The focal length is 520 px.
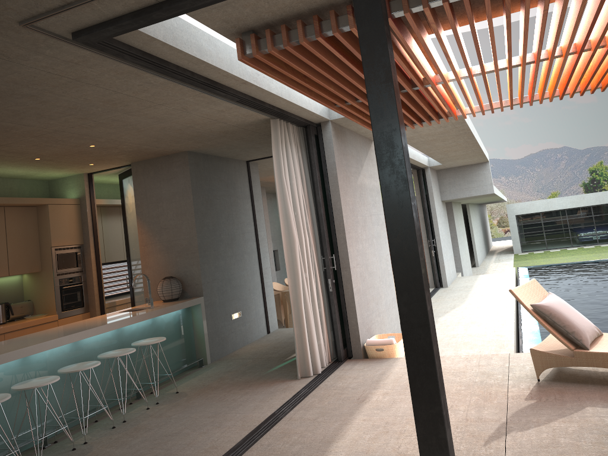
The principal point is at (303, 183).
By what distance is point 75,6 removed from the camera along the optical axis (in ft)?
9.33

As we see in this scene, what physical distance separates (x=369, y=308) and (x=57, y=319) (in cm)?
437

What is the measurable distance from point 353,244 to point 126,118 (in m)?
3.17

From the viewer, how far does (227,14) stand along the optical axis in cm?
322

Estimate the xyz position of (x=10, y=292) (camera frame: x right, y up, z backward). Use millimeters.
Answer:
(-4186, -1546, -7481)

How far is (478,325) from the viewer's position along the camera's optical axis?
8774 mm

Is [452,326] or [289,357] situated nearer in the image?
[289,357]

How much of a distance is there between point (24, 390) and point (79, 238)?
3.89m

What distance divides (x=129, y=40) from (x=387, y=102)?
1.96 metres

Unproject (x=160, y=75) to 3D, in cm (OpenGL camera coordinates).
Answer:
(-112, 85, -410)

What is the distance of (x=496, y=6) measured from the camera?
3.66m

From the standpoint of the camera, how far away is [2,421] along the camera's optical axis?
4.48m

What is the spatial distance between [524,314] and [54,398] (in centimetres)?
757

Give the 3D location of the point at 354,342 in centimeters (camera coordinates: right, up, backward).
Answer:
(61, -194, -641)

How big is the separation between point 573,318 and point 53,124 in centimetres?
524

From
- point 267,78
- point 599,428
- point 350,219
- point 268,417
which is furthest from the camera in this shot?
point 350,219

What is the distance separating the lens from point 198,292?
23.9 ft

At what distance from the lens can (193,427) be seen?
4642 millimetres

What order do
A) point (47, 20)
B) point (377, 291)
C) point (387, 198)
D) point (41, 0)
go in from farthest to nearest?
point (377, 291) → point (47, 20) → point (41, 0) → point (387, 198)

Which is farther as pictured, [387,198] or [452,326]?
[452,326]

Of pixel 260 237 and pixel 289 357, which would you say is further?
pixel 260 237

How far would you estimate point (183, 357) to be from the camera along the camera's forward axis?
271 inches

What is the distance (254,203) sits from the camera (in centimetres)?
906
